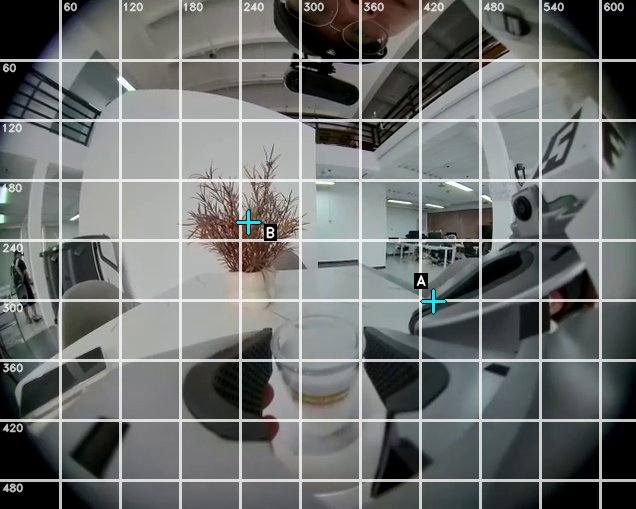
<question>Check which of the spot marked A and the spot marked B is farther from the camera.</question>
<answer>the spot marked B</answer>
